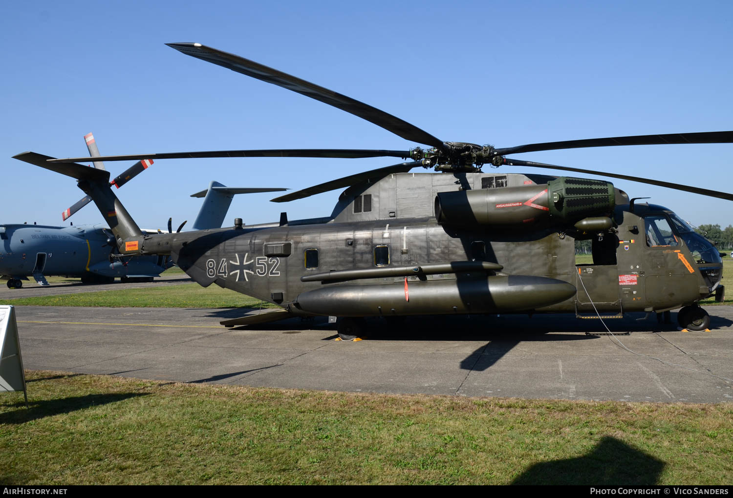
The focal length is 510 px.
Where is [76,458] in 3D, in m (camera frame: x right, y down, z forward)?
(-3.08, 2.22, 5.38)

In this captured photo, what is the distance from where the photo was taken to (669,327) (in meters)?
13.1

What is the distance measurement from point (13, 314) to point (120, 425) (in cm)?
219

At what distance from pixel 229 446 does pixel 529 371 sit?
558 centimetres

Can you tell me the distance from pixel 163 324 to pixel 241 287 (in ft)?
12.8

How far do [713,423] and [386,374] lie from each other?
495 centimetres

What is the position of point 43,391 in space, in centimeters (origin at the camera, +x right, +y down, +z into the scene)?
(-529, 234, 830)

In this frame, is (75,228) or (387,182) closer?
(387,182)

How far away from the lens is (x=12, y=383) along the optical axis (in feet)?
22.5

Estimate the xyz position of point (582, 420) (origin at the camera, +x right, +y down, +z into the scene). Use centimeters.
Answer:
(265, 210, 621)

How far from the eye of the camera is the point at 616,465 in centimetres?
488

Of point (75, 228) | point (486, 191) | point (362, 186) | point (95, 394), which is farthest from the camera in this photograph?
point (75, 228)

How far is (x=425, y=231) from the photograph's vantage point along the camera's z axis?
1280 cm

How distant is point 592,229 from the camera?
1152cm

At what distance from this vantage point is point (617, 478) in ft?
15.2

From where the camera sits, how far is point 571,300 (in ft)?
39.3

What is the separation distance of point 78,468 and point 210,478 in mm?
1442

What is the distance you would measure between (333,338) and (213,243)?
4.80 metres

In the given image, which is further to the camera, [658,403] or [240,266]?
[240,266]

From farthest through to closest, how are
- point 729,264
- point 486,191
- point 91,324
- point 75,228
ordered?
point 729,264 > point 75,228 > point 91,324 > point 486,191

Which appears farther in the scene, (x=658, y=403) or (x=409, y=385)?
(x=409, y=385)

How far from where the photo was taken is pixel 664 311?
12.4m

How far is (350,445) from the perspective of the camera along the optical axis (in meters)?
5.62
